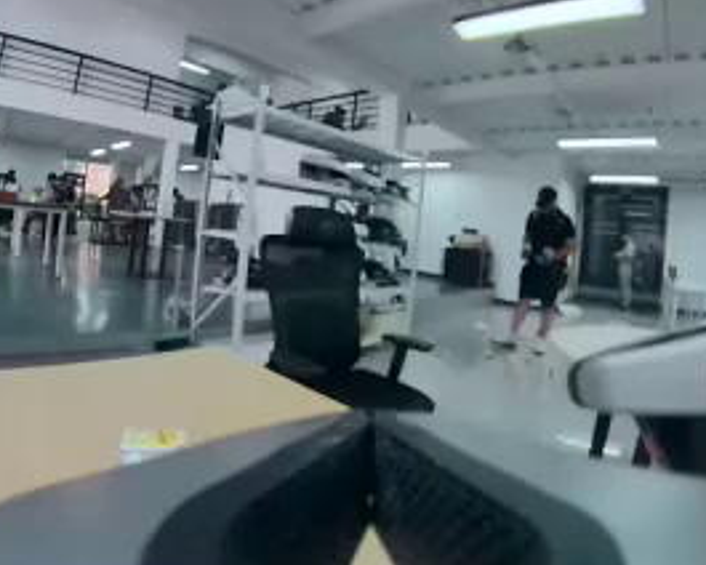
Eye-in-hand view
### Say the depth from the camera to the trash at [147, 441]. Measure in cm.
55 centimetres

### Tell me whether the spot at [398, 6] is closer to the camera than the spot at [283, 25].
Yes

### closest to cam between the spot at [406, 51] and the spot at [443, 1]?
The spot at [443, 1]

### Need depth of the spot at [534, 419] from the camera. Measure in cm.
235 centimetres

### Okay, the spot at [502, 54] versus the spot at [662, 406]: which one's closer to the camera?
The spot at [662, 406]

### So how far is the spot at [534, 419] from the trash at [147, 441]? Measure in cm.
237 centimetres

